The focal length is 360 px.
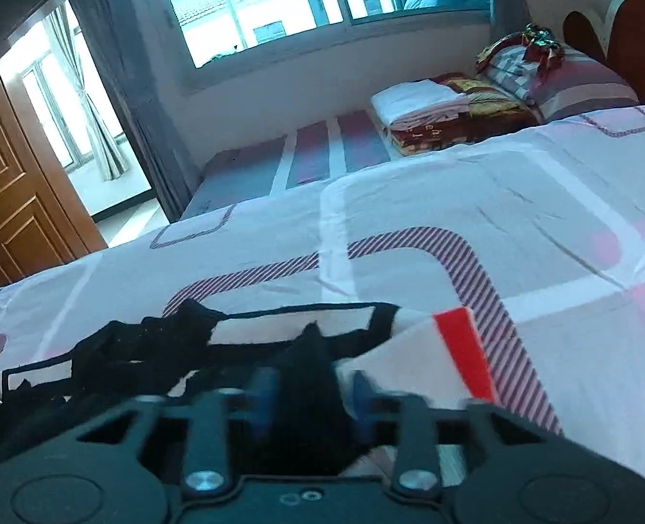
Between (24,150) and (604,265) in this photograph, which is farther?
(24,150)

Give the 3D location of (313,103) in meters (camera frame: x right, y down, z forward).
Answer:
(-0.041, -0.784, 1.655)

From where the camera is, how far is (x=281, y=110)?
167.0cm

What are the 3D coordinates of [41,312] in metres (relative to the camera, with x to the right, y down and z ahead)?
(-0.376, 0.058, 0.371)

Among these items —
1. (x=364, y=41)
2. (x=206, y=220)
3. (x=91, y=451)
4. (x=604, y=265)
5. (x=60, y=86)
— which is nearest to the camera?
(x=91, y=451)

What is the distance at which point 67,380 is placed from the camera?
0.24 metres

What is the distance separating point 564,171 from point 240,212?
0.35m

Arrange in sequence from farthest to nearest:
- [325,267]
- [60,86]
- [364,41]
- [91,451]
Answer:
[60,86]
[364,41]
[325,267]
[91,451]

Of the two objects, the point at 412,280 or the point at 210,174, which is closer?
the point at 412,280

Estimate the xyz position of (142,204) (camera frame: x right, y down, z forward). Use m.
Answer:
(-1.754, -0.587, 3.197)

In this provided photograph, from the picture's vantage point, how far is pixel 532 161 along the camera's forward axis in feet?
1.05

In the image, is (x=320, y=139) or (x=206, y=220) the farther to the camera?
(x=320, y=139)

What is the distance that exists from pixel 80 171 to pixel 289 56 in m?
2.93

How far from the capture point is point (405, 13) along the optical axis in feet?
4.70

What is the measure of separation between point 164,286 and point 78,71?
377.8cm

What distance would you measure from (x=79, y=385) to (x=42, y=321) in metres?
0.19

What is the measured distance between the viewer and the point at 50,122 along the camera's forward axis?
2839 millimetres

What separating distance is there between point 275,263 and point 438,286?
0.14m

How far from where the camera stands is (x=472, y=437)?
0.07 metres

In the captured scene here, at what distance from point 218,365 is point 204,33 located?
6.369 feet

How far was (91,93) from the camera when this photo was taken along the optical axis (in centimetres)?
283.3

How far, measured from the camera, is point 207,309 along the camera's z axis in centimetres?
26.1

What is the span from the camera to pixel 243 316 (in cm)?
24.7
